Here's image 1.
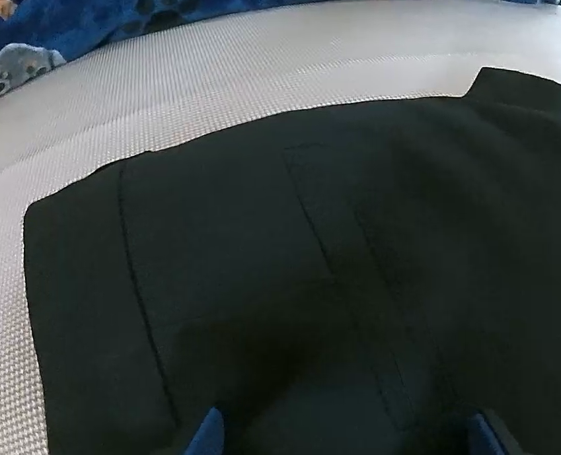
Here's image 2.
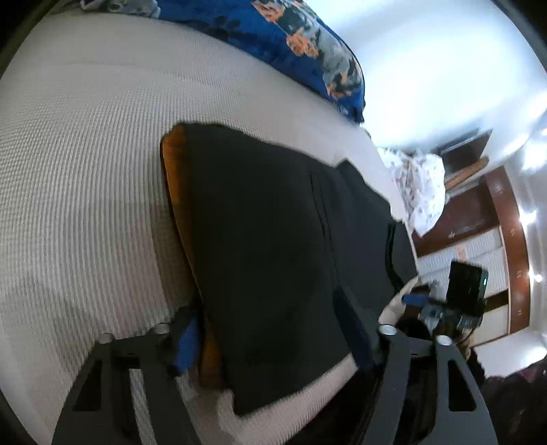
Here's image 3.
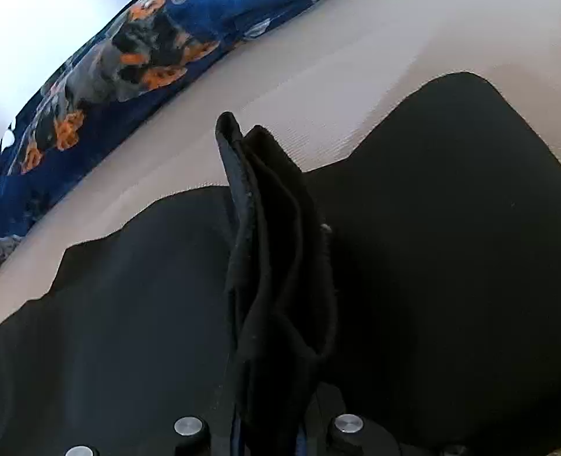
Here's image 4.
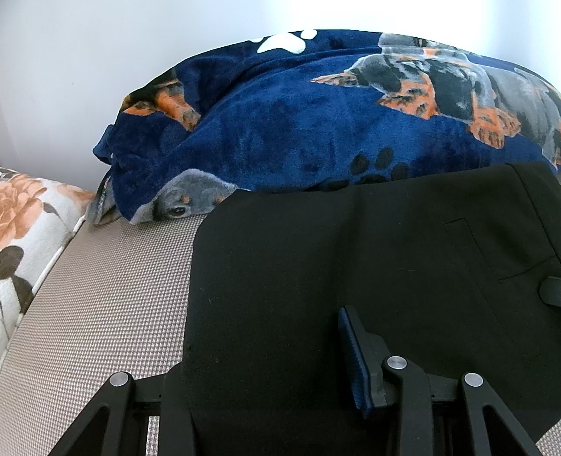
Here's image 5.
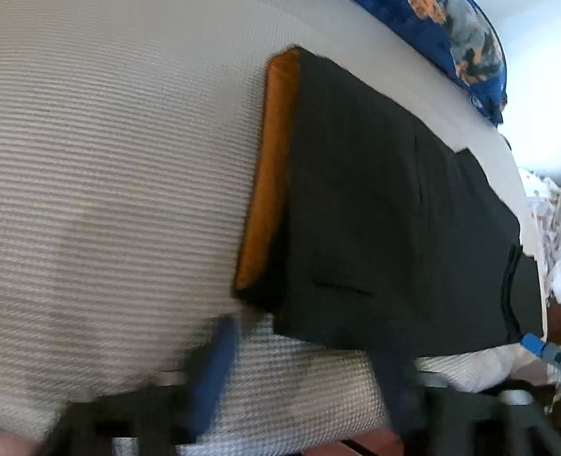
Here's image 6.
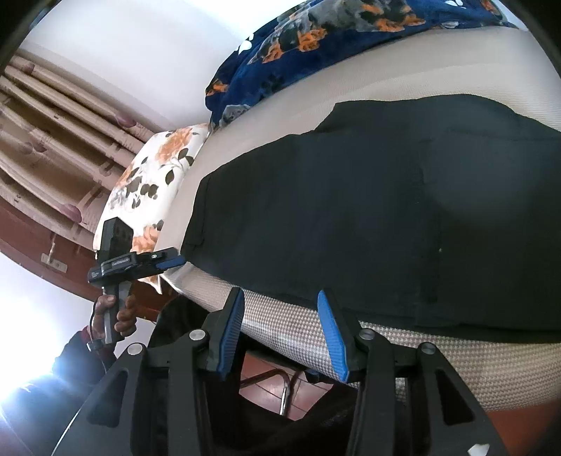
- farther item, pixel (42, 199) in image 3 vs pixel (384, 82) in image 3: Pixel (42, 199) in image 3
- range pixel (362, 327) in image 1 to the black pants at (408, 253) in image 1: 3.3 cm
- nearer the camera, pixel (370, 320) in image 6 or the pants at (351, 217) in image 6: Pixel (370, 320) in image 6
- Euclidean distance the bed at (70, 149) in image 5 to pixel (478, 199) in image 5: 35.7 cm
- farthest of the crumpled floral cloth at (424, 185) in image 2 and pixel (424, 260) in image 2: Pixel (424, 260) in image 2
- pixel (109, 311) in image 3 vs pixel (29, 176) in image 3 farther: Pixel (29, 176) in image 3
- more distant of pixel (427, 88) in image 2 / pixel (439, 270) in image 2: Pixel (439, 270) in image 2
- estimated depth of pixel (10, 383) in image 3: 24.1 cm
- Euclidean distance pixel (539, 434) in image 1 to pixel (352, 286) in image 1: 8.0 cm
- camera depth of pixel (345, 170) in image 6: 18.0 cm
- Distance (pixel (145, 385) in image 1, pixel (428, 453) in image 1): 8.7 cm
